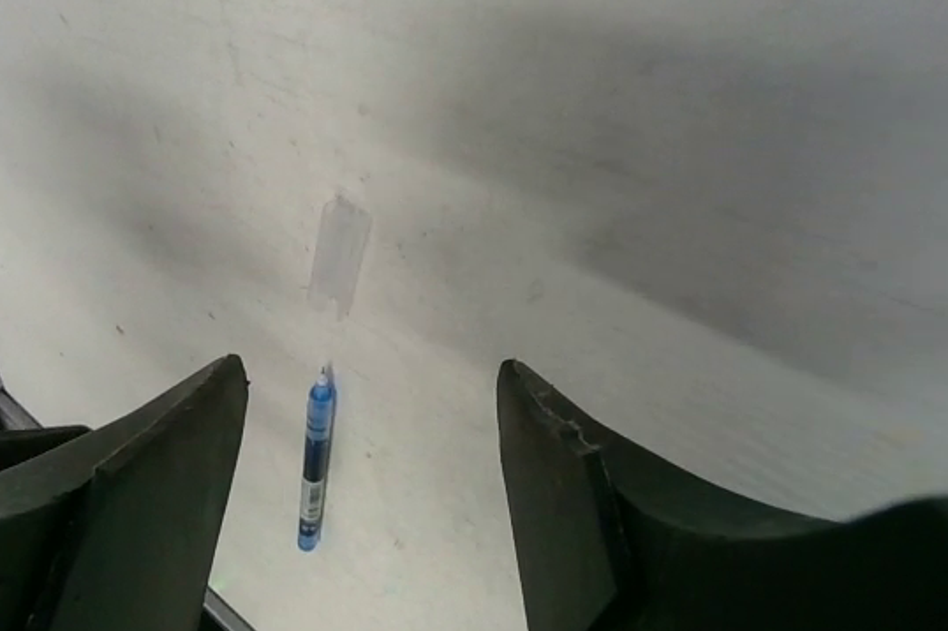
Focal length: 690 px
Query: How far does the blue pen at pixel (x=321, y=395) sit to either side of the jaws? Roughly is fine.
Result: 0.02 meters to the left
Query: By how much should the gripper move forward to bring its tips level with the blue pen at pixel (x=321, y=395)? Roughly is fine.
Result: 0.06 meters
